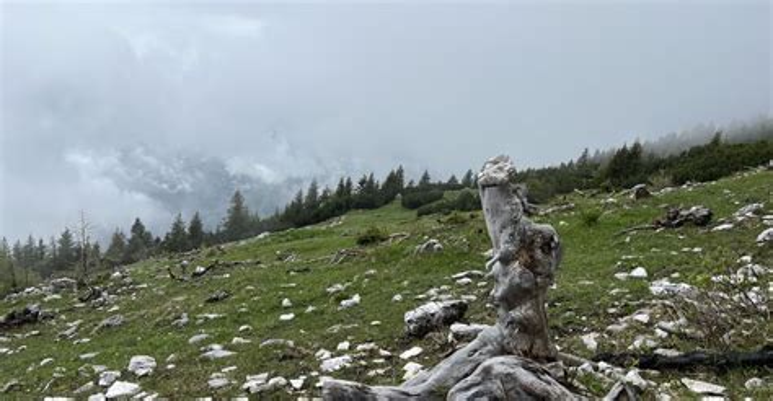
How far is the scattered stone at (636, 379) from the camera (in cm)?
831.2
